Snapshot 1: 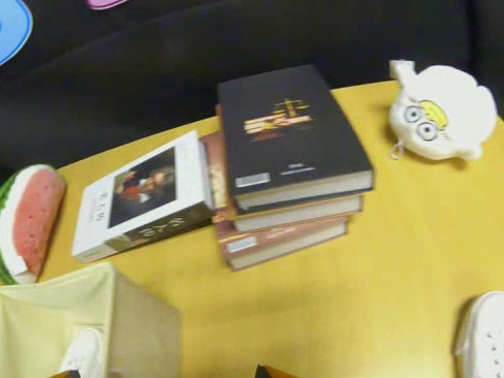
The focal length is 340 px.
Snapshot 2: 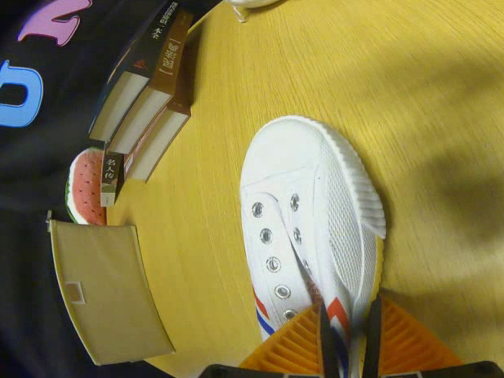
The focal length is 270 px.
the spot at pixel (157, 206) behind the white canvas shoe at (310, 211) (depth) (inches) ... 11
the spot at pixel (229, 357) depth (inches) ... 10
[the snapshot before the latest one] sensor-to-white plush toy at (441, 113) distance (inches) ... 17
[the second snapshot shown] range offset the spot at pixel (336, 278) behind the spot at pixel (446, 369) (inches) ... 3
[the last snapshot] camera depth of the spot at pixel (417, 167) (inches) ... 5
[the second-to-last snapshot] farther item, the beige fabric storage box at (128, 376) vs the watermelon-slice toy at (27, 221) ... watermelon-slice toy
